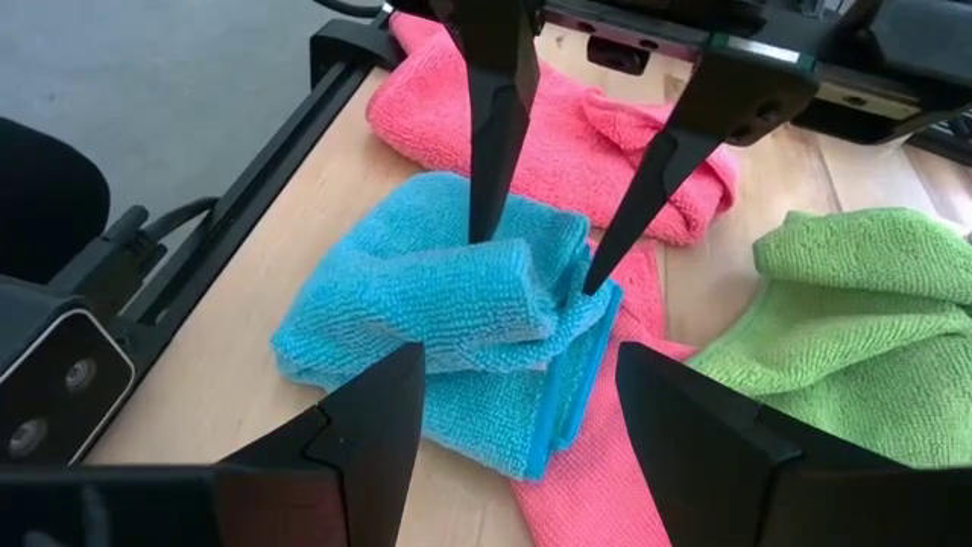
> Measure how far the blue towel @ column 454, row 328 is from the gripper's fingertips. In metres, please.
0.038 m
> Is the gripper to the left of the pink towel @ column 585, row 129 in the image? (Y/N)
Y
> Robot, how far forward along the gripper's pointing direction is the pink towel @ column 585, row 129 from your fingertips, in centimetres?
20.9 cm
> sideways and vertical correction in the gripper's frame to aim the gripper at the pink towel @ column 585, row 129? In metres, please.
0.049 m to the right / 0.034 m up
